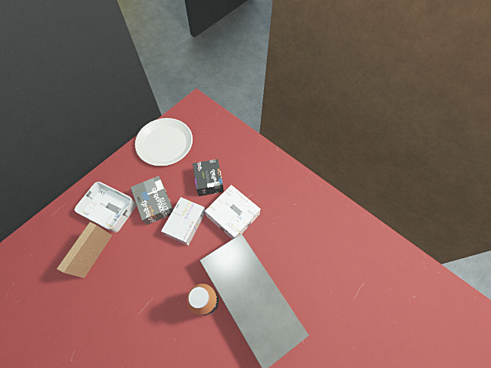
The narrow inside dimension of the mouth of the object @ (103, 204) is 7.3 cm.
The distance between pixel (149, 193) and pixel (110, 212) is 10.0 cm.
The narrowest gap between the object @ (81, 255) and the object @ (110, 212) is 0.6 cm.
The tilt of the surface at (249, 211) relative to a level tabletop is 1 degree.
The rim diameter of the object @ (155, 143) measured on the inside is 12.9 cm.
